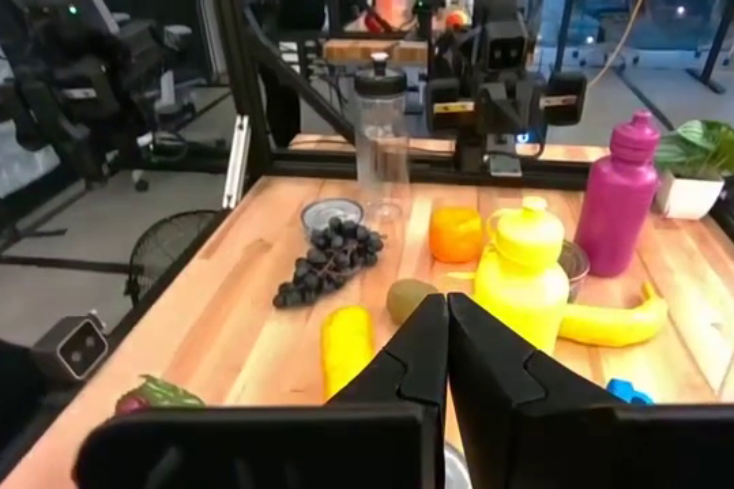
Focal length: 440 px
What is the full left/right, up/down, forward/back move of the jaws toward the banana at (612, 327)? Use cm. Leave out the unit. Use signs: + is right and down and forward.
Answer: 18.9, 18.0, 28.7
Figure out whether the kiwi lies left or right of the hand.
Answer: left
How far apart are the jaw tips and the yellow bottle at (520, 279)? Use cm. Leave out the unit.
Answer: 22.6
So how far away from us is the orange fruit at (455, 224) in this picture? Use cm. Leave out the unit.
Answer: 54.8
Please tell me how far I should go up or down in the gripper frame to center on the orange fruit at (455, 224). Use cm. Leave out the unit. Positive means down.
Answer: 11.7
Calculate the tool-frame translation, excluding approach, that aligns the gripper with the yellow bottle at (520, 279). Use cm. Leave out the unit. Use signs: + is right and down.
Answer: 6.9, 8.5
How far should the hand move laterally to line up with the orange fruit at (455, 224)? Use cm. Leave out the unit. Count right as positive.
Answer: 4.2
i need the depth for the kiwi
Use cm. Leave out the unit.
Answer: 46.4
